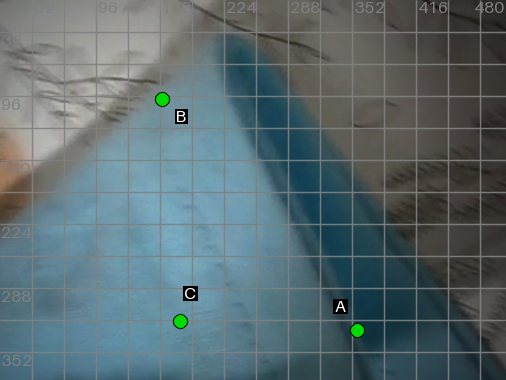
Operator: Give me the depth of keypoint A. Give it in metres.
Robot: 0.117 m.
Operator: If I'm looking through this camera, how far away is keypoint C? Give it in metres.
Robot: 0.129 m.
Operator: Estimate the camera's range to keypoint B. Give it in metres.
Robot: 0.124 m.
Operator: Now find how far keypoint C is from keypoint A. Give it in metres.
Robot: 0.035 m.
